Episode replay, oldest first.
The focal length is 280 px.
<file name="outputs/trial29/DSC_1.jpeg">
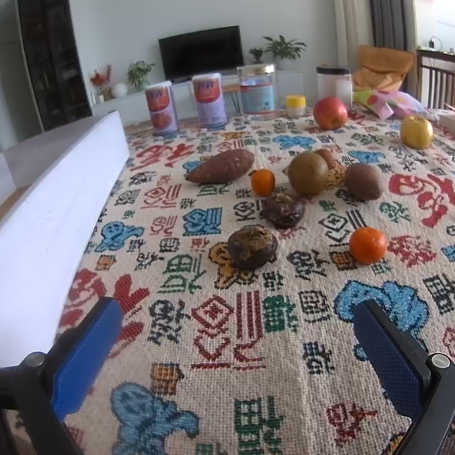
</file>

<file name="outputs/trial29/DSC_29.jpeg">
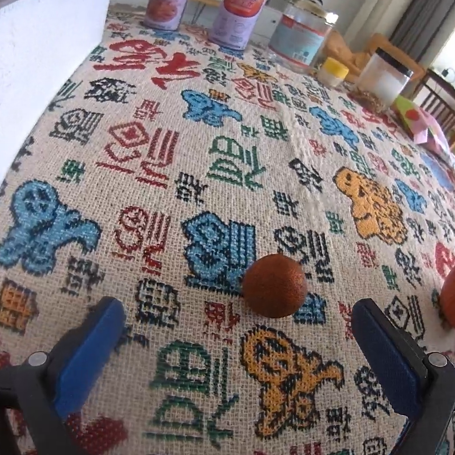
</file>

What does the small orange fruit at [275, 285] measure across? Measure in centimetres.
3.1 cm

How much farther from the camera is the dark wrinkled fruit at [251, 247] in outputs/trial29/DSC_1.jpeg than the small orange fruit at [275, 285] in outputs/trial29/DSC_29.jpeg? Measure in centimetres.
10.2 cm

